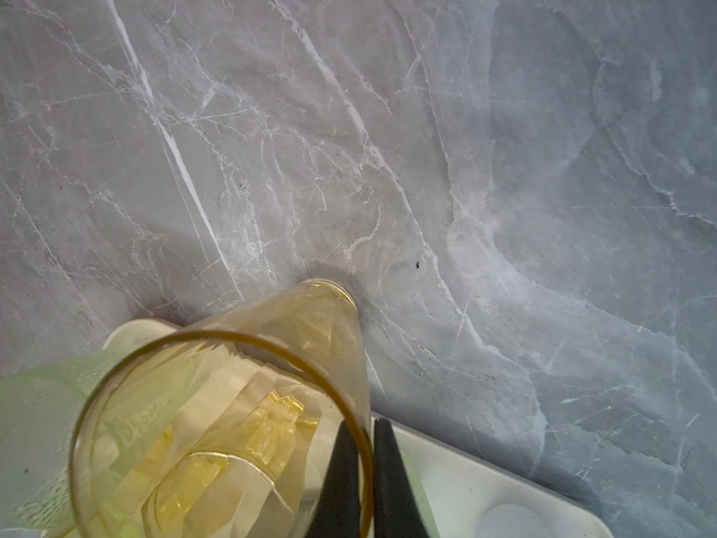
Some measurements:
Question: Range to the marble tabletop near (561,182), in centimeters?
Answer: About 20.5 cm.

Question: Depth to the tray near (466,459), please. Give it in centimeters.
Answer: About 21.8 cm.

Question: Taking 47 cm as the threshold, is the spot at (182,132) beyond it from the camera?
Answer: No.

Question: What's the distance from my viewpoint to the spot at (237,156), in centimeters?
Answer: About 22.4 cm.

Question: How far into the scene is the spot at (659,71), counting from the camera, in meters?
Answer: About 0.194 m.

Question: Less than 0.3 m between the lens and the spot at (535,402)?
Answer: Yes.

